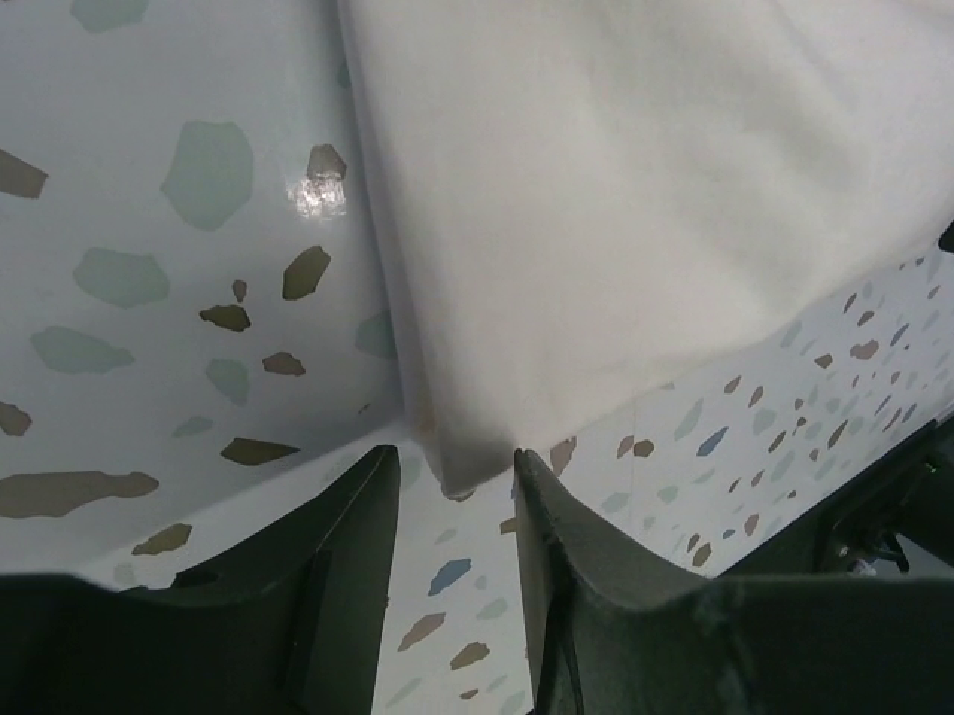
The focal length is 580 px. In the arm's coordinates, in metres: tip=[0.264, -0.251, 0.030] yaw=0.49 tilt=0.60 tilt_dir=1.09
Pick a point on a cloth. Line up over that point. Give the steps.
Cloth: at (617, 186)
Going straight down, the gripper lands at: (448, 450)
Offset right in the picture: about 0.046 m
Offset up in the picture: about 0.063 m
Picture right, in the arm's axes = (cos(yaw), sin(yaw)) = (cos(0.49), sin(0.49)) = (0.882, 0.471)
Picture up, in the arm's axes = (-sin(yaw), cos(yaw)) = (-0.471, 0.882)
Move = offset right * picture right + offset up * picture up = 0.046 * (0.882, 0.471) + 0.063 * (-0.471, 0.882) = (0.011, 0.077) m
Goal = tip + move = (0.264, -0.251) + (0.011, 0.077) = (0.275, -0.174) m
Length of the move = sqrt(0.011^2 + 0.077^2) = 0.078 m
Lined up already (within 0.02 m)? 0.078 >= 0.02, so no
